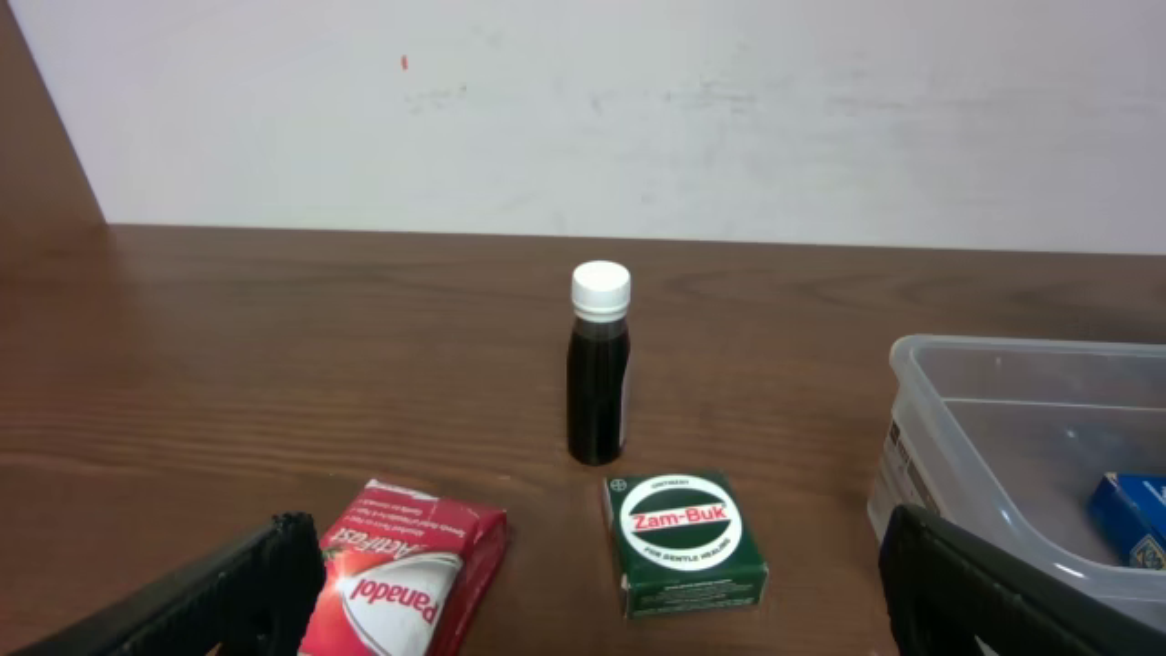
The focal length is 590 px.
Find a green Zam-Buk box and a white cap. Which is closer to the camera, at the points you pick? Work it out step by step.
Green Zam-Buk box: pixel (689, 563), depth ≈ 25.7 cm
White cap: pixel (602, 281), depth ≈ 29.0 cm
Compare the depths: 25.7 < 29.0
Closer: green Zam-Buk box
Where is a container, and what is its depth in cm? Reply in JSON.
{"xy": [1026, 416], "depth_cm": 28.5}
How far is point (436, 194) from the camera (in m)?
0.608
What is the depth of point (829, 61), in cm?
51.7
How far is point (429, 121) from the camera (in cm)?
57.0
